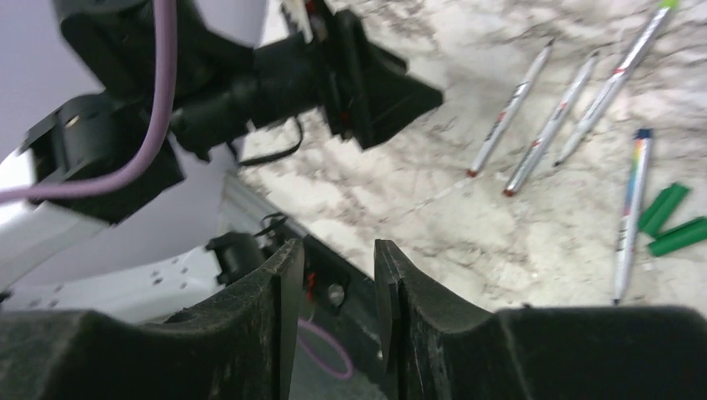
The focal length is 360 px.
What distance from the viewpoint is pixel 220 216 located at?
76.0 centimetres

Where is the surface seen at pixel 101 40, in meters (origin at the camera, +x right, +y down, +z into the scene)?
(-0.132, -0.084, 0.185)

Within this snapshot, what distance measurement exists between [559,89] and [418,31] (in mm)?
171

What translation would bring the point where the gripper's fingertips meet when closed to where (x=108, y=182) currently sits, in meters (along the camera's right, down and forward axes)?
(-0.141, -0.030, 0.065)

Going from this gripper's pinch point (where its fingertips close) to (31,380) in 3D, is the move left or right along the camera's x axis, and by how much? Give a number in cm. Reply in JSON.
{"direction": "left", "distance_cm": 2.0}

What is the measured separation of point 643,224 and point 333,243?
353 mm

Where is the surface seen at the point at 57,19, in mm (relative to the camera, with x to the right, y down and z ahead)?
(-144, -88, 173)

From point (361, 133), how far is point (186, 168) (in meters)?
0.52

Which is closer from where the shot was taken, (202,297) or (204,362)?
(204,362)

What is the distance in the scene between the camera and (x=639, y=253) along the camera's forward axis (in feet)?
0.88

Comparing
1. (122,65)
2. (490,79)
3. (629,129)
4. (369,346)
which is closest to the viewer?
(122,65)

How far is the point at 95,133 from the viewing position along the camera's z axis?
0.23 metres

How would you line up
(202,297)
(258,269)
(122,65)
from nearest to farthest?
(258,269) < (122,65) < (202,297)

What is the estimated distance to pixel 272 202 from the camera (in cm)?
62.1

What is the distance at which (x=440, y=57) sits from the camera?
38.2 centimetres

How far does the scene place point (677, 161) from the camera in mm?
252

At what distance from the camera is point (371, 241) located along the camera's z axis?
1.516ft

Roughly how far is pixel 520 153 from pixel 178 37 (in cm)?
28.3

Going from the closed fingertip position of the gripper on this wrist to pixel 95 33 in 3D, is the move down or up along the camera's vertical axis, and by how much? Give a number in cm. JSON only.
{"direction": "up", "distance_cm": 10.4}

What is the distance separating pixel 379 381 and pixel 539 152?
13.11 inches

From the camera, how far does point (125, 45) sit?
0.624 feet

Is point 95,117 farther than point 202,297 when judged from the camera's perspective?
No

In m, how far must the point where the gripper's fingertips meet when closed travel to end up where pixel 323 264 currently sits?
0.38

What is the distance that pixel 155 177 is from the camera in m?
0.25

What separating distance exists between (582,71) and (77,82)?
63.1 centimetres

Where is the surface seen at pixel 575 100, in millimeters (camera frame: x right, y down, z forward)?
(179, -84, 293)
